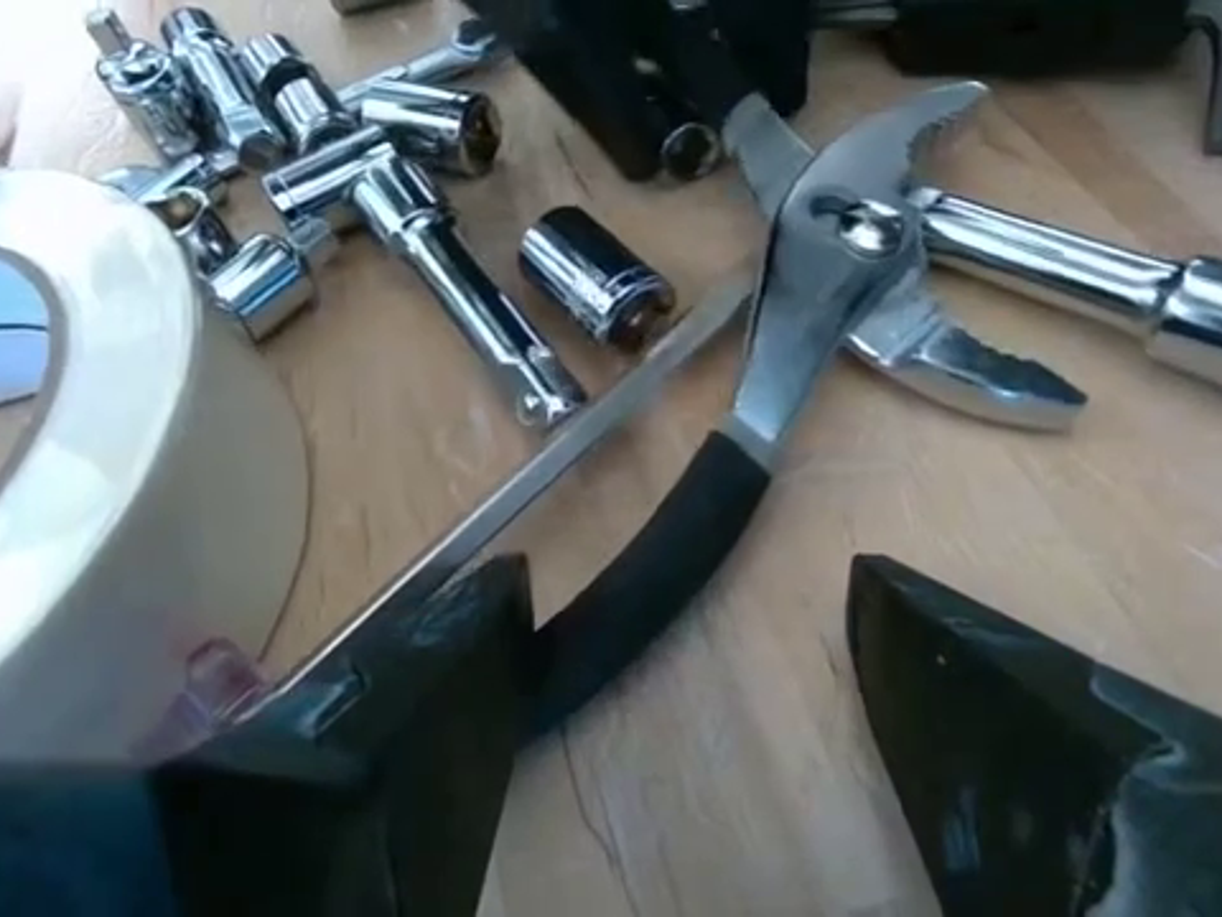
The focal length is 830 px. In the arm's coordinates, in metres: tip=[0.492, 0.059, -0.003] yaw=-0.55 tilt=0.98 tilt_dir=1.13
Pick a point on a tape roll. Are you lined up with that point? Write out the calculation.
Tape roll: at (36, 650)
Going straight down, the gripper lands at: (688, 599)
Gap right in the image ≈ -0.064 m
Gap up in the image ≈ -0.017 m
Image right, in the arm's axes = (cos(yaw), sin(yaw)) = (cos(-0.55), sin(-0.55)) = (0.853, -0.523)
Image up, in the arm's axes = (-sin(yaw), cos(yaw)) = (0.523, 0.853)
Move = gap right * image right + gap up * image up = -0.064 * (0.853, -0.523) + (-0.017) * (0.523, 0.853) = (-0.063, 0.019) m
Goal = tip + move = (0.492, 0.059) + (-0.063, 0.019) = (0.429, 0.078) m
Length of the move = sqrt((-0.063)^2 + 0.019^2) = 0.066 m
Lined up (within 0.02 m)? 0.066 >= 0.02, so no
